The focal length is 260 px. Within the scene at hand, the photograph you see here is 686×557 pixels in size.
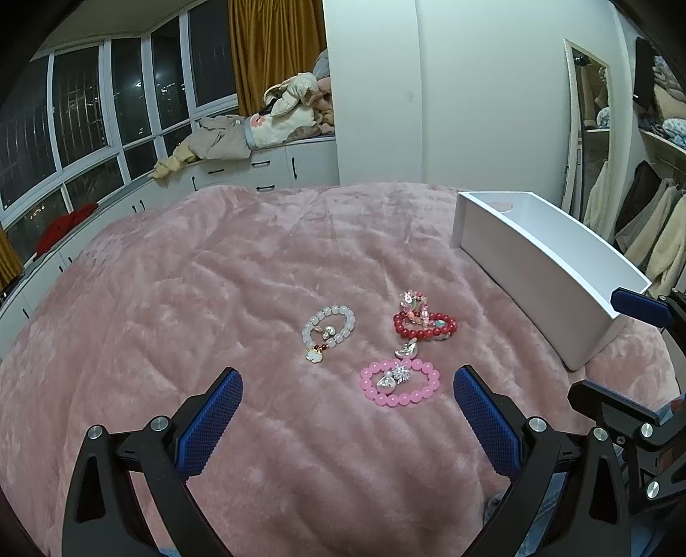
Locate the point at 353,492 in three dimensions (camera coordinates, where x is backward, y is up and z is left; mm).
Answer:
(-171, -162, -7)

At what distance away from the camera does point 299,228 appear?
0.490 m

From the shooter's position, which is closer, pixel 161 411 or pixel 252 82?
pixel 161 411

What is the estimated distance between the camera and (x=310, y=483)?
181 mm

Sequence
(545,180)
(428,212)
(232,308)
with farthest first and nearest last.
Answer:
(545,180), (428,212), (232,308)

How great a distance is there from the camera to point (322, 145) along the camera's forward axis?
1311 mm

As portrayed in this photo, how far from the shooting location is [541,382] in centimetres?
21.4

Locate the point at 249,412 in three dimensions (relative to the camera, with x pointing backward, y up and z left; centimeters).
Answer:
(-23.0, -11.5, 9.5)

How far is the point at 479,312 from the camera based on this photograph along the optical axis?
11.99 inches

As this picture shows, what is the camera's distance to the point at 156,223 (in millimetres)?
499

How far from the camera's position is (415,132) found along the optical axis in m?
0.939

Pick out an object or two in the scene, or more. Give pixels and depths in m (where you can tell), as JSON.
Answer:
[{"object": "pink blanket", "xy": [215, 279], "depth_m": 0.376}, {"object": "mirror", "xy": [590, 129]}, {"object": "white open box", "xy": [545, 266], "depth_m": 0.229}]

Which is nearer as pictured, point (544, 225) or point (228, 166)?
point (544, 225)

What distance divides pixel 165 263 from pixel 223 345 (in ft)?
0.881

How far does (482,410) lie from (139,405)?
1.074 ft

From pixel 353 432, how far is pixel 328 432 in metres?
0.023

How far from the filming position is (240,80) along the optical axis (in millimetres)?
1403

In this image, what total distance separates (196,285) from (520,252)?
456 mm
